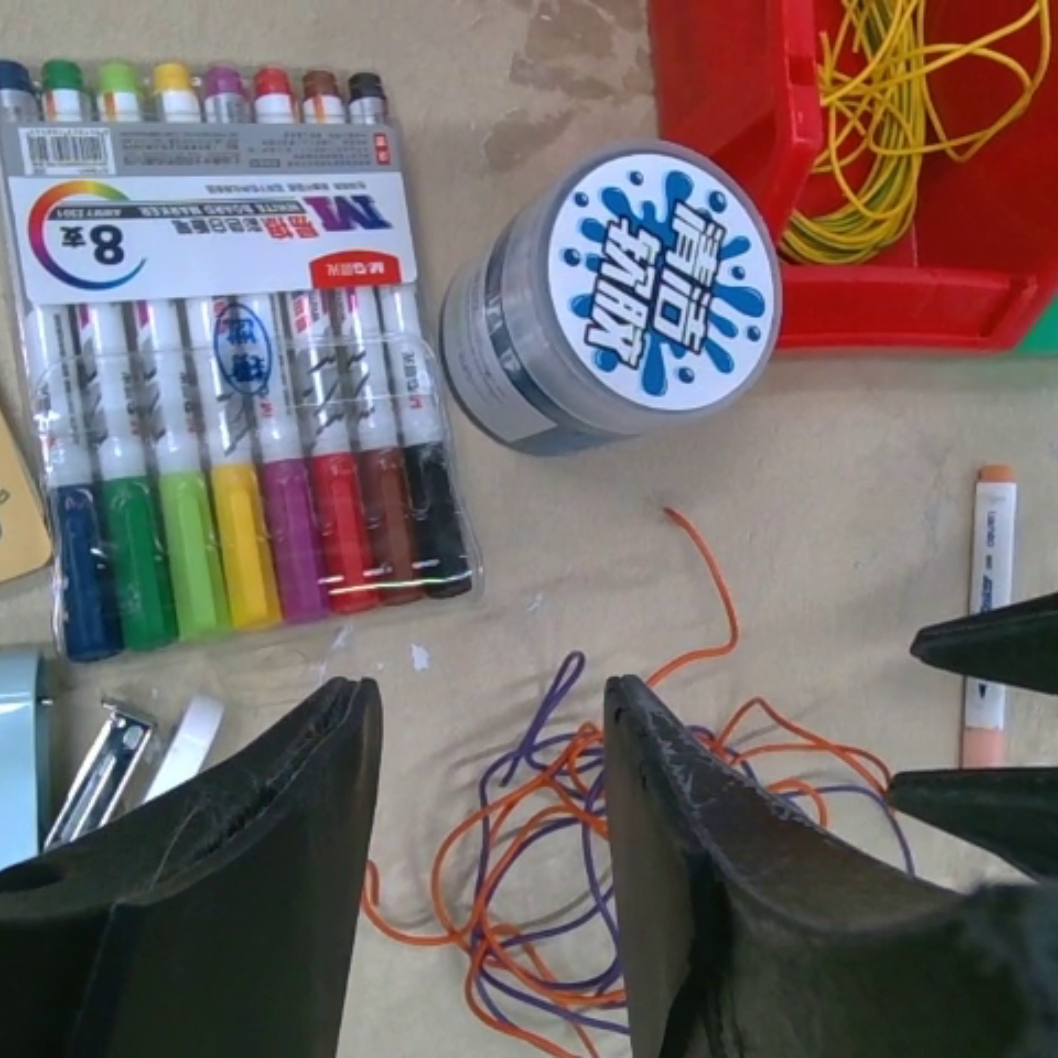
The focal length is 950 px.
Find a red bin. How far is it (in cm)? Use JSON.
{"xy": [1015, 210], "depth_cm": 29.1}
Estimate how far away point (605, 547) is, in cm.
28.2
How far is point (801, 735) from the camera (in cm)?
30.7
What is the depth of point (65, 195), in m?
0.217
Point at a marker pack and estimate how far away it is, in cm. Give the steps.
Position in the image: (203, 188)
Endpoints: (190, 72), (271, 626)
Apparent size = √((271 − 190)² + (626 − 72)²) = 560 px
Real size ≈ 13.9 cm
Depth = focal length × real size ÷ apparent size = 950 × 13.9 ÷ 560 = 23.6 cm
